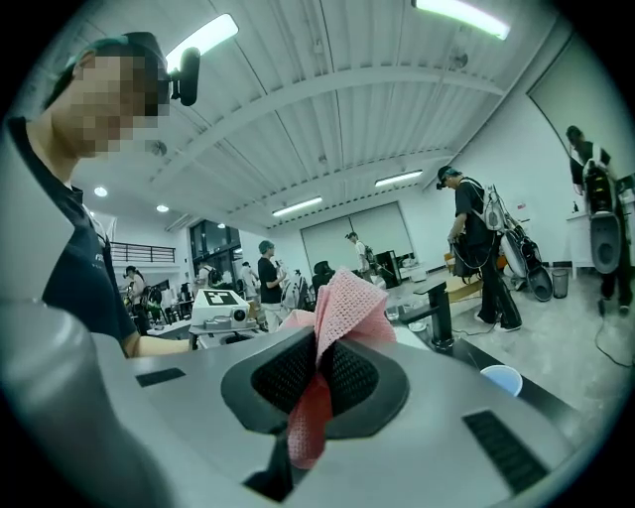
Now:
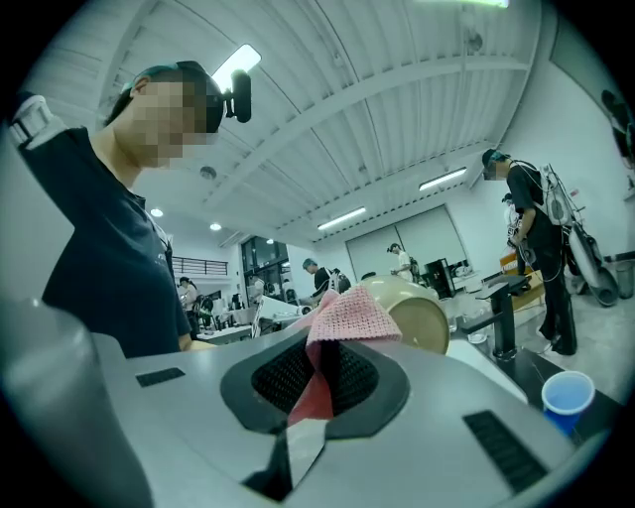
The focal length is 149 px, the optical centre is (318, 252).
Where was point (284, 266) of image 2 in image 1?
[236, 252]
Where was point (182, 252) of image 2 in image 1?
[125, 237]
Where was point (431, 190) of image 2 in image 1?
[386, 187]
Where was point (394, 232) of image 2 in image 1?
[348, 223]
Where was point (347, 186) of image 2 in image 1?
[306, 174]
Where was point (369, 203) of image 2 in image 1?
[326, 194]
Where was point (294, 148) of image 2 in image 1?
[254, 129]
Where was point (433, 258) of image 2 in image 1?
[382, 249]
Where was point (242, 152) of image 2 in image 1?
[198, 127]
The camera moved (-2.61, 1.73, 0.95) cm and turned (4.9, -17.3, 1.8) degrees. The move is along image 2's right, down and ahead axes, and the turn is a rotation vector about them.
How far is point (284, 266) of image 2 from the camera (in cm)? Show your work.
In image 1: (236, 252)
Lens distortion: small
Corrected for the turn = (236, 252) rotated by (-4.9, 17.3, -1.8) degrees = (288, 266)
Disparity in x = 288 - 284 = 4 px, too small to triangulate
Depth ≈ 519.8 cm
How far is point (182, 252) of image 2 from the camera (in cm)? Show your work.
In image 1: (125, 237)
Lens distortion: too large to triangulate
Depth ≈ 366.2 cm
